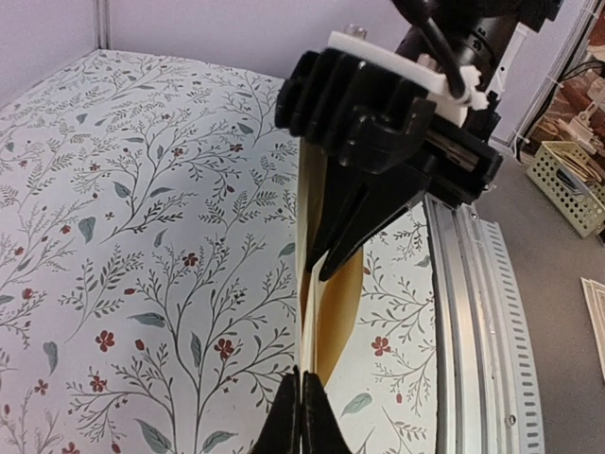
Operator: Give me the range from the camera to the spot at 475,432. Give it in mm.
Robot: It's 212 mm away.
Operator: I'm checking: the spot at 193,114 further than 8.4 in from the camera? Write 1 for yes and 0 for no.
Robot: 1
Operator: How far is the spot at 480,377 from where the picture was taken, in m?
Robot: That's 0.251 m.
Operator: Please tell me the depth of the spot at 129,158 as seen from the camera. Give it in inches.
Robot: Roughly 13.7 in.
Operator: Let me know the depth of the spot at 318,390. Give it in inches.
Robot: Looks like 3.1 in.
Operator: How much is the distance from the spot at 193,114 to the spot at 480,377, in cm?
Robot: I get 48.5 cm.
